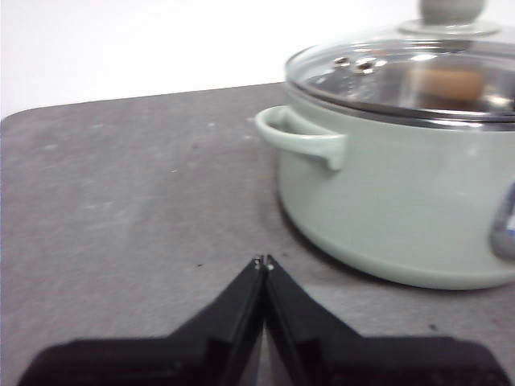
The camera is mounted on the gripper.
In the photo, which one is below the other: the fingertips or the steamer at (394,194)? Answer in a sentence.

In the photo, the fingertips are below the steamer at (394,194).

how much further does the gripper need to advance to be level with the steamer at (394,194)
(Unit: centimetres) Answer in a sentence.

In the pointing direction, the distance still to close between the jaws and the steamer at (394,194) is 9.2 centimetres.

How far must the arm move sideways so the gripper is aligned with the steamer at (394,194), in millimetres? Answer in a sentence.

Relative to the jaws, the side-to-side position of the steamer at (394,194) is 79 millimetres to the right.

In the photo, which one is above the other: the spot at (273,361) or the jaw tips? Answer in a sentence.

The jaw tips appear above the spot at (273,361) in the photo.

